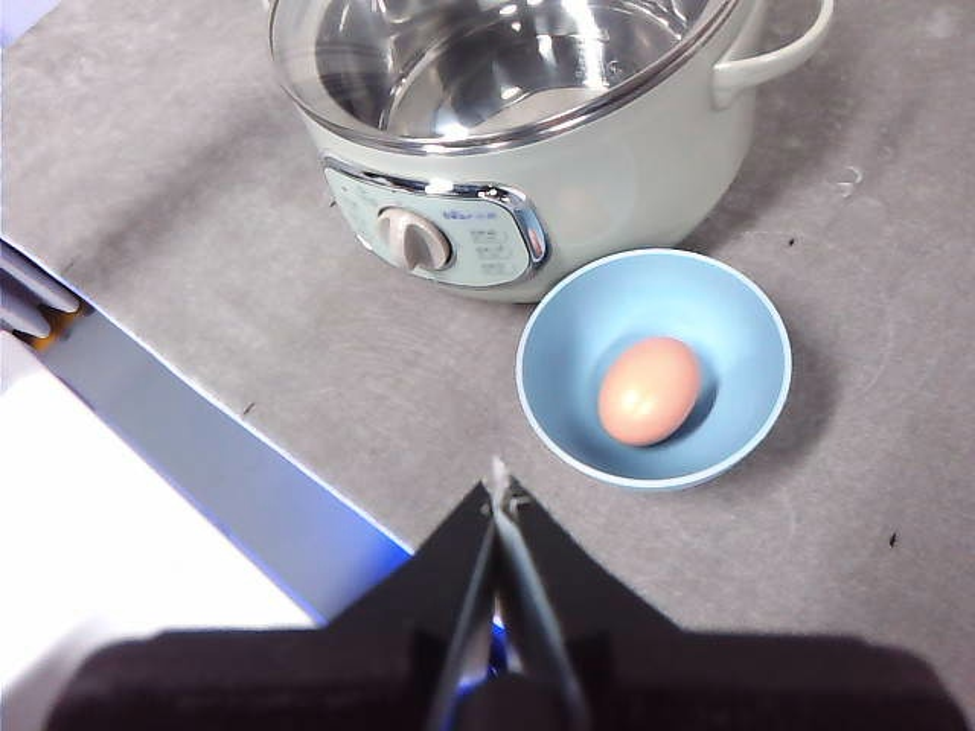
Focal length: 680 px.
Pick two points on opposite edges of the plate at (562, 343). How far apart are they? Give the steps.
True size ≈ 12.1 cm
Edge pixels: (515, 370), (791, 370)
Size in the image = 791 - 515 = 276 px
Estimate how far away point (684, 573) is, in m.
0.316
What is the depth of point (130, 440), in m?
0.427
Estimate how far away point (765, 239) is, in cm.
39.0
